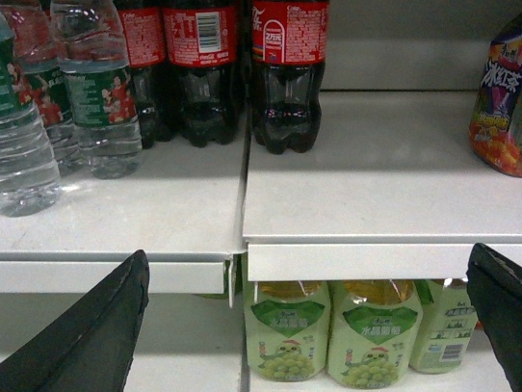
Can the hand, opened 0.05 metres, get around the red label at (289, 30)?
No.
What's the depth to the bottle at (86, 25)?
Depth: 0.339 metres.
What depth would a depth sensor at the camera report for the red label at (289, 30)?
Close to 0.375 metres.
